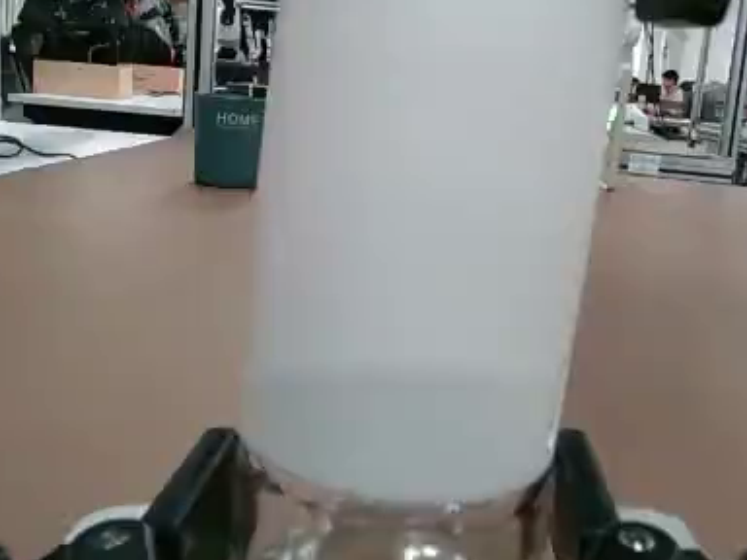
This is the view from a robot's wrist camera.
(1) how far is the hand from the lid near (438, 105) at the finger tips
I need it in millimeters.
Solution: ~80 mm
